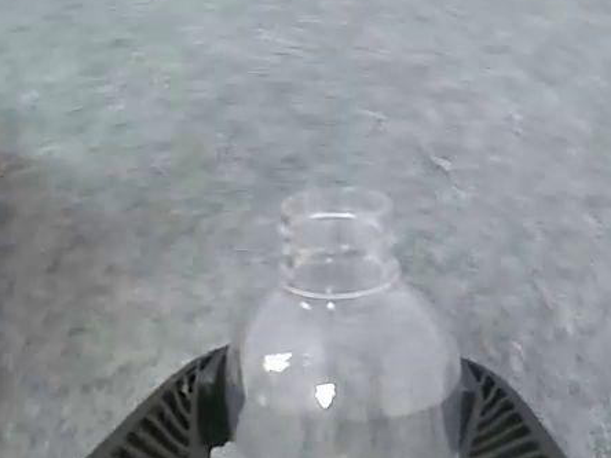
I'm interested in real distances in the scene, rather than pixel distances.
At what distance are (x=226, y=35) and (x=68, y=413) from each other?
0.774 ft

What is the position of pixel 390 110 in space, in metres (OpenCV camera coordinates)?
(0.047, -0.065, 0.346)

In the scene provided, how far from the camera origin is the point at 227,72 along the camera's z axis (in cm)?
36.1

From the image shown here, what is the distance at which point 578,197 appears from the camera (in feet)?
1.025

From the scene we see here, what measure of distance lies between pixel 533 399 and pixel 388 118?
16.8 centimetres

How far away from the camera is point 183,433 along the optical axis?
10.7 cm

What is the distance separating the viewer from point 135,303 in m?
0.274

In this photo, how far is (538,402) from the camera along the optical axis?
0.817 feet

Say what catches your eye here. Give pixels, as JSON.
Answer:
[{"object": "uncapped bottle", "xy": [332, 253]}]

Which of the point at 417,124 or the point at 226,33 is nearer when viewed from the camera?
the point at 417,124

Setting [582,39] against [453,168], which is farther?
[582,39]

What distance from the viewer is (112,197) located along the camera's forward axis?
308 mm

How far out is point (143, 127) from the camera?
33.6 cm

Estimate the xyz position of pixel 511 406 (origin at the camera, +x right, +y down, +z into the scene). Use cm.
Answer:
(3.7, 3.2, 10.9)

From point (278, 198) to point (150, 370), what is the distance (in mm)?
103

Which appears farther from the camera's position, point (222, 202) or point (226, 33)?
point (226, 33)

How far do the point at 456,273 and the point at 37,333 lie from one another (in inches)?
7.28

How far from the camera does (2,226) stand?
0.975ft
